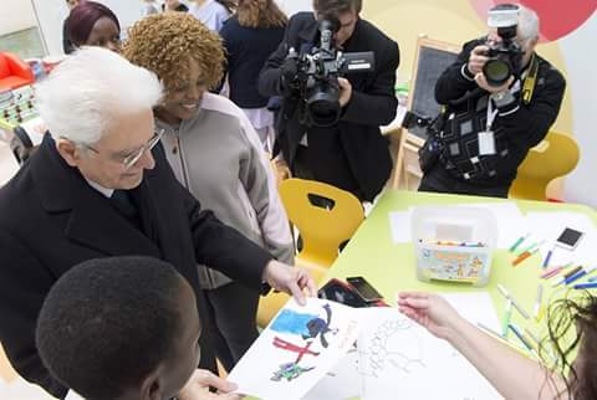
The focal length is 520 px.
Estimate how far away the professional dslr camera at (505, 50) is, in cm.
184.3
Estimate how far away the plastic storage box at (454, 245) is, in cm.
152.5
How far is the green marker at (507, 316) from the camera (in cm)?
139.1
